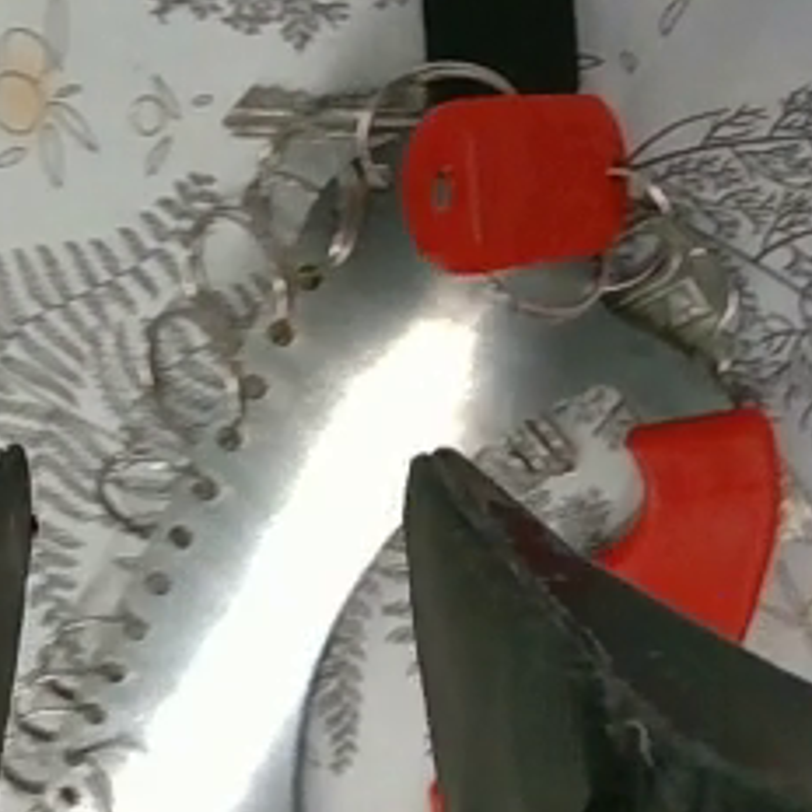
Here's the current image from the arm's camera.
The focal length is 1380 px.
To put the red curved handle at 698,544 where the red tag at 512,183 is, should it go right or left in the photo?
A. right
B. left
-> B
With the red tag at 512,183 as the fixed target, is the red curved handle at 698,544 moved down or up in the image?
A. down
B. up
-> B
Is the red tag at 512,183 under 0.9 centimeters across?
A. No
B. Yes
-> A
